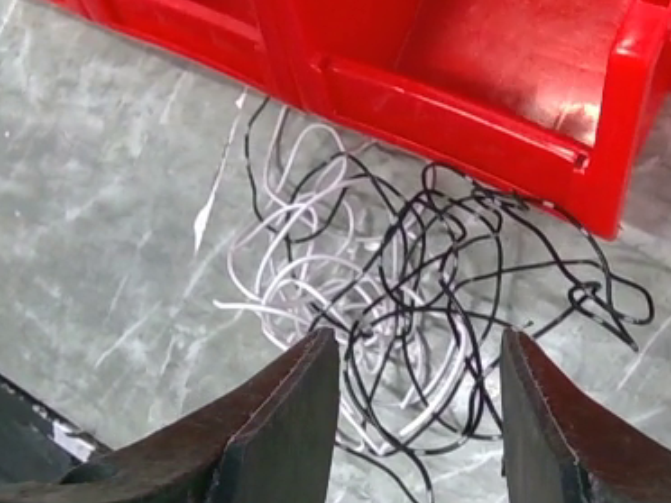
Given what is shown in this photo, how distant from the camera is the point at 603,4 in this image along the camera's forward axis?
22.9 centimetres

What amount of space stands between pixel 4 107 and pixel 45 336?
12.7 centimetres

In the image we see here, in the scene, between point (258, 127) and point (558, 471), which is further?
point (258, 127)

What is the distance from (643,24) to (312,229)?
166mm

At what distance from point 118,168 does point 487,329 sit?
0.661 ft

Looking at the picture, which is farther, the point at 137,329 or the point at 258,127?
the point at 137,329

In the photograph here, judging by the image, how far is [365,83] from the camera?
229 millimetres

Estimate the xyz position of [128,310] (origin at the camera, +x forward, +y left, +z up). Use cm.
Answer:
(34.5, 9.4, -2.8)

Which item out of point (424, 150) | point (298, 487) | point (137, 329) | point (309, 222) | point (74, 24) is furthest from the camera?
point (74, 24)

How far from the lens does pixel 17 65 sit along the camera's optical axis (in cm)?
40.3

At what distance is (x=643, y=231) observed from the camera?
21.9 cm

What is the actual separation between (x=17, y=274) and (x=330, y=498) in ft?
0.701

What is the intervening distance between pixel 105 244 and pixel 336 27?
0.579 ft

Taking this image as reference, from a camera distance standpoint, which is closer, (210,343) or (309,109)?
(309,109)

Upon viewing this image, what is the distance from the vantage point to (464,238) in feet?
0.833

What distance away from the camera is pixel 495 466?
0.793ft

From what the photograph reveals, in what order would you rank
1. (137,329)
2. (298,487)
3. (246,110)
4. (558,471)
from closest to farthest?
(558,471) < (298,487) < (246,110) < (137,329)

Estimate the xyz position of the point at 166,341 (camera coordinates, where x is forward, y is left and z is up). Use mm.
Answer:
(330, 74, -40)

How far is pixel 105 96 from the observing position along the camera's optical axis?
0.364 m

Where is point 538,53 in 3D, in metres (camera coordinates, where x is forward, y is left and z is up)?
(0.241, -0.071, 0.070)

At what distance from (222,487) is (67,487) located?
0.049 feet

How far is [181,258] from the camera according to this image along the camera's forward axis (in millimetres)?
329

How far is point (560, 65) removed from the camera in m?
0.236
